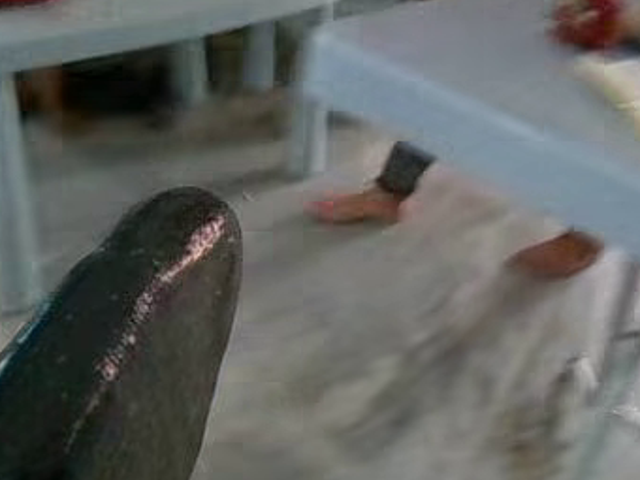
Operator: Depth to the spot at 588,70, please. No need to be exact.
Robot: approximately 456 mm
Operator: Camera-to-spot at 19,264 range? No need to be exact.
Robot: approximately 1258 mm
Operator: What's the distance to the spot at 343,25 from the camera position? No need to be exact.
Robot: approximately 495 mm
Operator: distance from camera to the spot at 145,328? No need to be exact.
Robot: approximately 74 mm
